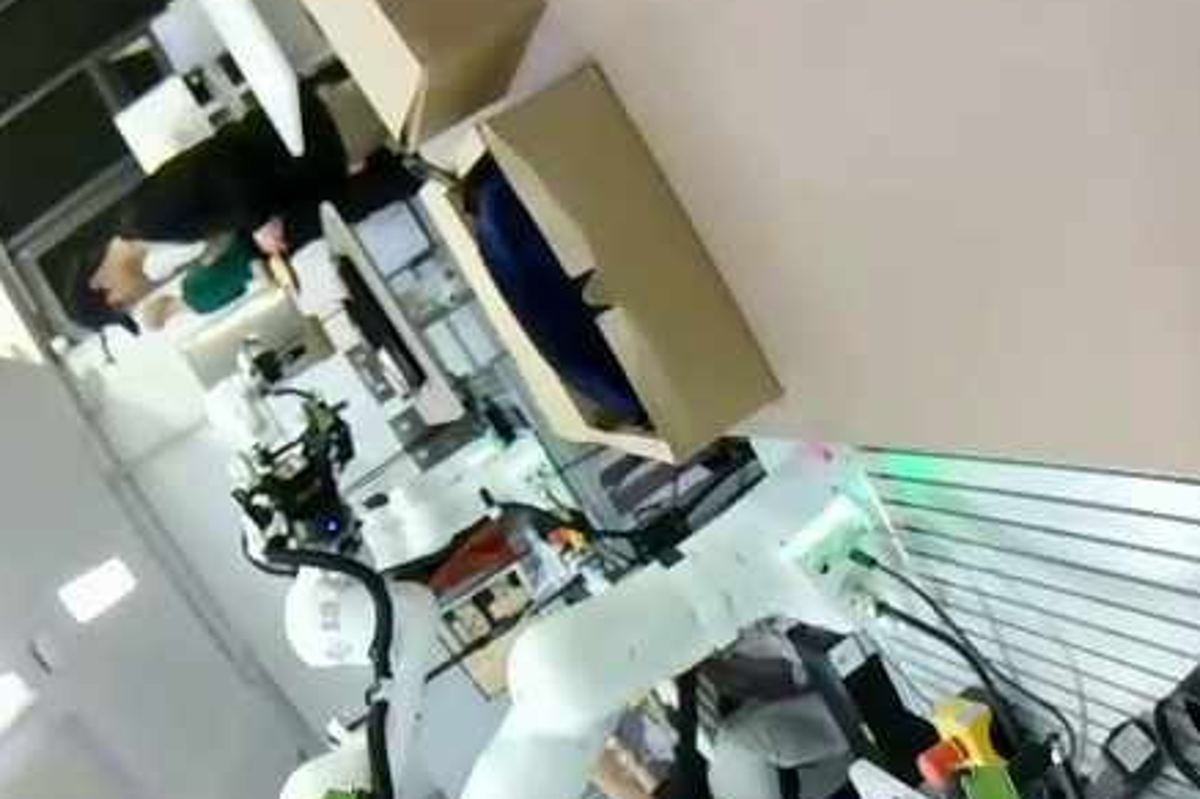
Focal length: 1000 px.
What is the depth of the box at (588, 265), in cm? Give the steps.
True size ≈ 23.7 cm
Edge pixels: (504, 114), (693, 455)
Size in the image = sqrt((693 - 504)^2 + (455 - 114)^2) = 390 px
Depth = focal length * true size / size in the image = 1000 * 23.7 / 390 = 60.8 cm
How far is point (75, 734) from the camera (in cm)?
323.6
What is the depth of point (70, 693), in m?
3.40
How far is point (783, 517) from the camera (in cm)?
98.4
